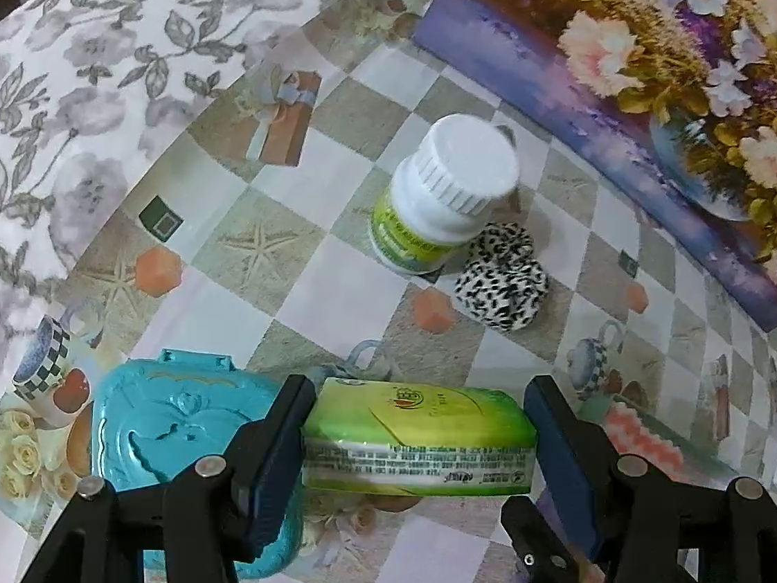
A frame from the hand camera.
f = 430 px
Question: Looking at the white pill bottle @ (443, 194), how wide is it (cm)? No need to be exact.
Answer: 6 centimetres

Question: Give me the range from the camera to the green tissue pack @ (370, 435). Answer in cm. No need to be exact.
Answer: 10 centimetres

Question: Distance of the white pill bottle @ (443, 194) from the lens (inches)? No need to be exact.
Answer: 8 inches

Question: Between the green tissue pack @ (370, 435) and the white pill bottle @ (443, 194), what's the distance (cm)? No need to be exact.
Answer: 13 centimetres

